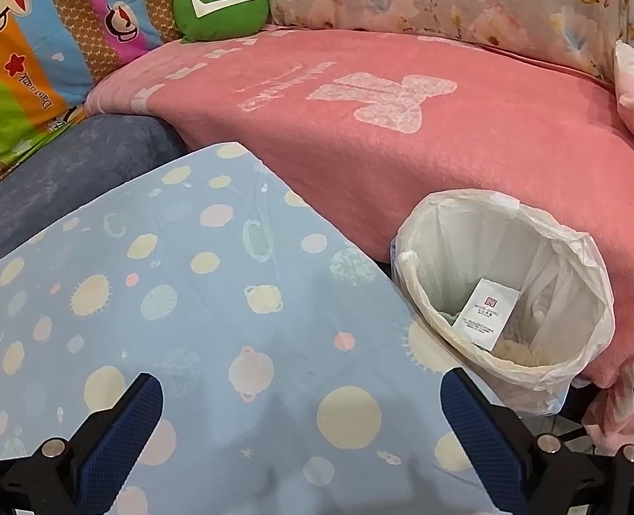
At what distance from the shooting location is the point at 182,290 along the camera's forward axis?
0.359 metres

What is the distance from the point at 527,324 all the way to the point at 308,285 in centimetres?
32.7

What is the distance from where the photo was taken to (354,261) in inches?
14.54

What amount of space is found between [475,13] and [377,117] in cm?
64.2

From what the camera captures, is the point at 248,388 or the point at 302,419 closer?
the point at 302,419

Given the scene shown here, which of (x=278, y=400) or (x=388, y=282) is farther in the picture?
(x=388, y=282)

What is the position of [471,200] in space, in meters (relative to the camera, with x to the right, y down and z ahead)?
(0.194, -0.073, 0.401)

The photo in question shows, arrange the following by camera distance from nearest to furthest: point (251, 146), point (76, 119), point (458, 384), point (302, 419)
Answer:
point (458, 384) < point (302, 419) < point (251, 146) < point (76, 119)

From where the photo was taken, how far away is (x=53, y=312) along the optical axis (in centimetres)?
35.0

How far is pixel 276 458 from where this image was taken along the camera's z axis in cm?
23.9

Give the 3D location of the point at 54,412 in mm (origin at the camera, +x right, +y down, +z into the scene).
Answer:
(-275, 161, 261)

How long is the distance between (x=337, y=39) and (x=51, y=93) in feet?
2.866

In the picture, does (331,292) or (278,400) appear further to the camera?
(331,292)

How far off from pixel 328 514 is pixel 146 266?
0.337 metres

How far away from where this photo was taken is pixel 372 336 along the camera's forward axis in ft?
1.013

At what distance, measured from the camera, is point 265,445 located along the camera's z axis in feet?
0.808

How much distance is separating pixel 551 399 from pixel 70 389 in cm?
52.0

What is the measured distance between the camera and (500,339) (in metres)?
0.418

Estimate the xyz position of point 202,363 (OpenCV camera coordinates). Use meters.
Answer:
(-0.106, 0.098, 0.300)

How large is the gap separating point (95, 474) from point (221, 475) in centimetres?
21.1

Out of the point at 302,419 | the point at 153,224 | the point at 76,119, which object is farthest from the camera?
the point at 76,119

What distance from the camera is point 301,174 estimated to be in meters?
0.578

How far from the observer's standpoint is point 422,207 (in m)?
0.392
